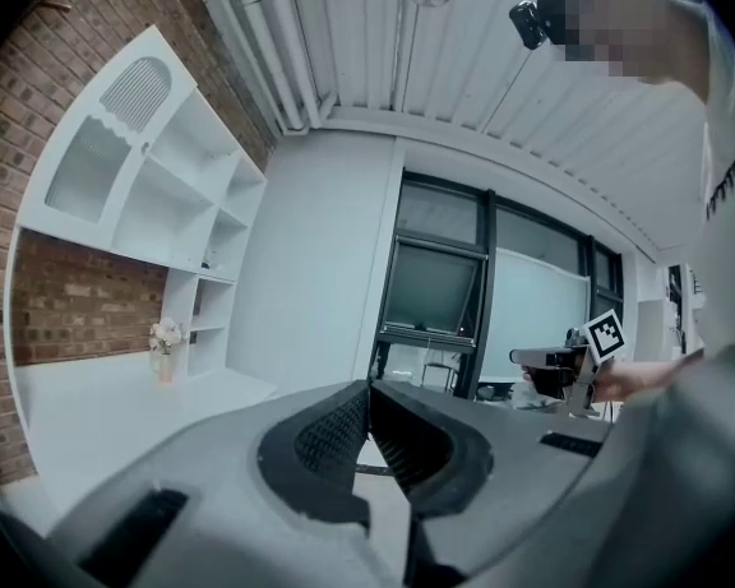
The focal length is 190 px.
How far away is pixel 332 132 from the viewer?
1.399 m

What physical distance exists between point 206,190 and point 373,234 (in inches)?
40.75

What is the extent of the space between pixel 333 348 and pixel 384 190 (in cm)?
121.4

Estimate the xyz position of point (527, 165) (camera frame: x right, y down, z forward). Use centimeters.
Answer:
(154.7, -123.1, 132.1)

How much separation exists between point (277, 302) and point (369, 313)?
64.6 cm

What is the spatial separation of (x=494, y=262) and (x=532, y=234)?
0.847 meters

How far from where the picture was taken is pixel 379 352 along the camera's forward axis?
69.21 inches

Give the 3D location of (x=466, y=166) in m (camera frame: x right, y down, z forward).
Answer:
(0.905, -1.161, 1.451)

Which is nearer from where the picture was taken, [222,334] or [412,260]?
[222,334]

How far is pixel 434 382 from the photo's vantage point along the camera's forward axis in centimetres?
186.0

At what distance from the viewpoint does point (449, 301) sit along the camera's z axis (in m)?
1.776

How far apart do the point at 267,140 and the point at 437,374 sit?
2710 mm

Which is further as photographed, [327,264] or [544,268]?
[544,268]

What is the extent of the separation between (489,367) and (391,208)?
1655 mm

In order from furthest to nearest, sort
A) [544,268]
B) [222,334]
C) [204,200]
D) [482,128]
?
[544,268]
[482,128]
[222,334]
[204,200]

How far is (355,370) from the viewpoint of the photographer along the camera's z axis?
1.244 metres

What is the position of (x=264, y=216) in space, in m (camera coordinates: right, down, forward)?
(-0.799, -0.603, 1.332)

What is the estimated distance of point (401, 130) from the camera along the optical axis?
131.1 centimetres

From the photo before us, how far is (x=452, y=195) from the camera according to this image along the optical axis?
1.826m

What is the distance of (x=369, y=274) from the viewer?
1303 mm

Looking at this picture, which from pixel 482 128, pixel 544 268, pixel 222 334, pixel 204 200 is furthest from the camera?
pixel 544 268

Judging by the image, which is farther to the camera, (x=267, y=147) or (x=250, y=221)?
(x=267, y=147)

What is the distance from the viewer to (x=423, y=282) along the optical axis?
174.6 centimetres
